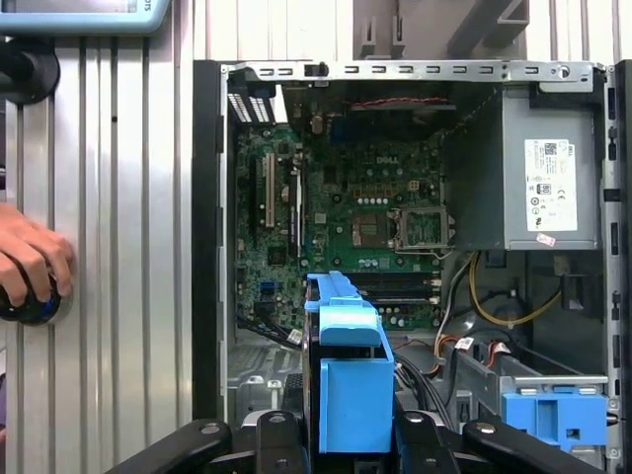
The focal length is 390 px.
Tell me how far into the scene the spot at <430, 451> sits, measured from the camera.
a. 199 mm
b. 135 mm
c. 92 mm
c
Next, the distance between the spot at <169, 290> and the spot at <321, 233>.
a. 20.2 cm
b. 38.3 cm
a
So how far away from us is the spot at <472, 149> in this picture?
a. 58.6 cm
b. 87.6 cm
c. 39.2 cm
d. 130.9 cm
c
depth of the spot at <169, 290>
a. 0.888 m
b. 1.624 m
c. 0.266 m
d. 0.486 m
d
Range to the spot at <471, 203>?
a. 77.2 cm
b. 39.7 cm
b
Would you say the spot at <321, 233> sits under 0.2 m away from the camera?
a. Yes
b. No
b
